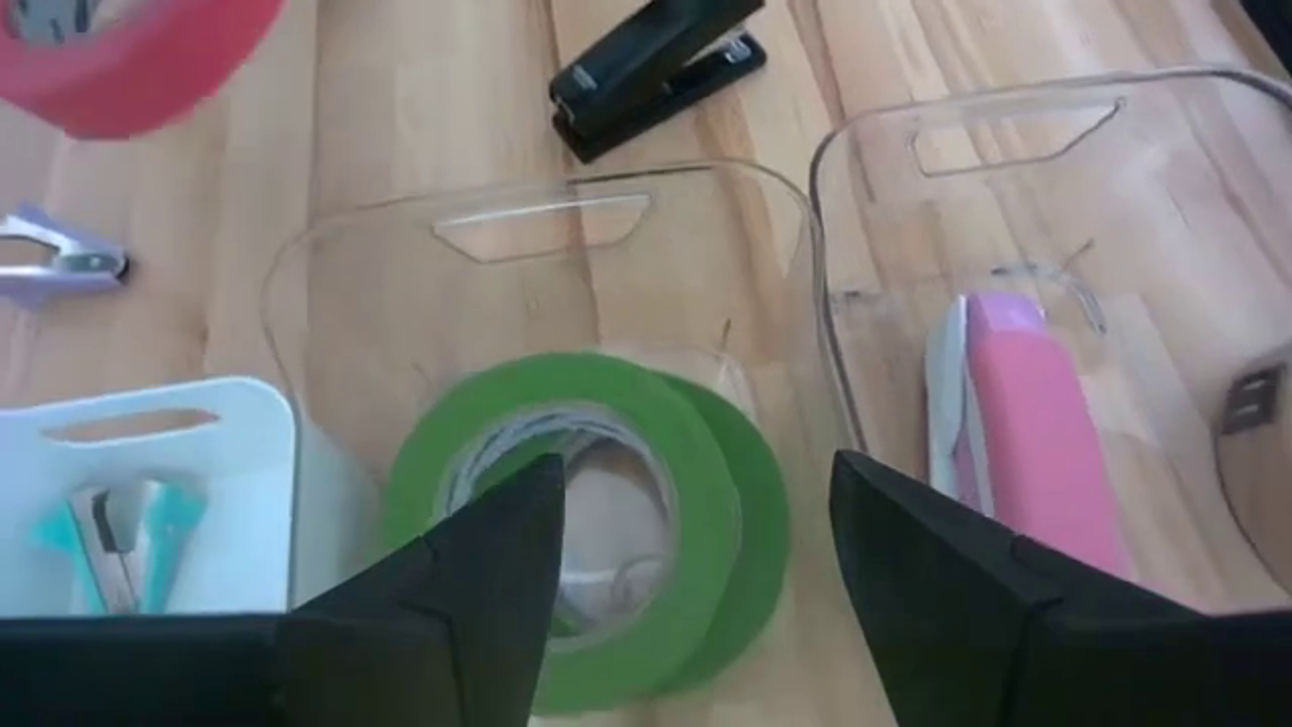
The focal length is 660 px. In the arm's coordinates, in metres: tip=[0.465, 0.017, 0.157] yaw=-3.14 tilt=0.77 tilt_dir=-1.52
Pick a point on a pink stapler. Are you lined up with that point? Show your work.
Pink stapler: at (1030, 437)
Where the gripper would land if lowered straight down: (686, 569)
Error right in the picture ≈ 0.117 m
Error up in the picture ≈ 0.041 m
Picture right, in the arm's axes = (cos(yaw), sin(yaw)) = (cos(-3.14), sin(-3.14)) = (-1.000, -0.002)
Picture up, in the arm's axes = (-sin(yaw), cos(yaw)) = (0.002, -1.000)
Move = error right × picture right + error up × picture up = 0.117 × (-1.000, -0.002) + 0.041 × (0.002, -1.000) = (-0.117, -0.041) m
Goal = tip + move = (0.465, 0.017) + (-0.117, -0.041) = (0.348, -0.024) m
Distance to move = √((-0.117)² + (-0.041)²) = 0.124 m
Lined up (within 0.02 m)? 0.124 ≥ 0.02, so no
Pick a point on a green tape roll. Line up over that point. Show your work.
Green tape roll: at (586, 515)
Where the gripper would land if lowered straight down: (686, 569)
Error right in the picture ≈ -0.040 m
Error up in the picture ≈ 0.026 m
Picture right, in the arm's axes = (cos(yaw), sin(yaw)) = (cos(-3.14), sin(-3.14)) = (-1.000, -0.002)
Picture up, in the arm's axes = (-sin(yaw), cos(yaw)) = (0.002, -1.000)
Move = error right × picture right + error up × picture up = -0.040 × (-1.000, -0.002) + 0.026 × (0.002, -1.000) = (0.040, -0.026) m
Goal = tip + move = (0.465, 0.017) + (0.040, -0.026) = (0.505, -0.009) m
Distance to move = √(0.040² + (-0.026)²) = 0.048 m
Lined up already (within 0.02 m)? 0.048 ≥ 0.02, so no
